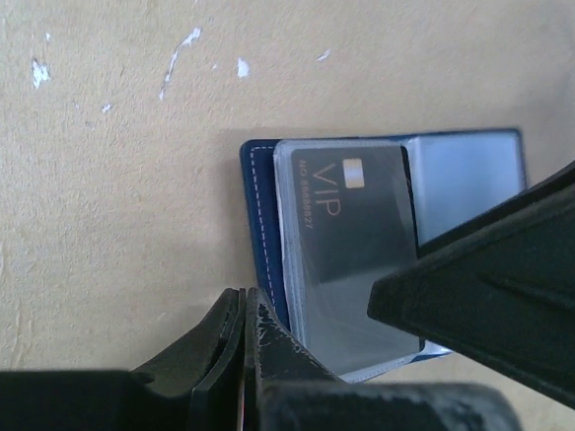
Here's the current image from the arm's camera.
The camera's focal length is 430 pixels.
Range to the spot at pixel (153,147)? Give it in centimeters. The depth is 15.2 centimeters.
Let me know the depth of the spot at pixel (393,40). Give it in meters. It's about 0.193 meters away.
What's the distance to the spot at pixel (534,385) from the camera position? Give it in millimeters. It's roughly 110 millimeters from the lens.
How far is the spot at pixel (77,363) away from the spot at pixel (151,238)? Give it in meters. ~0.051 meters
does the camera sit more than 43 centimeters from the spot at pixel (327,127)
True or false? false
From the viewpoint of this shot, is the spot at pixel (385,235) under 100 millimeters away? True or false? false
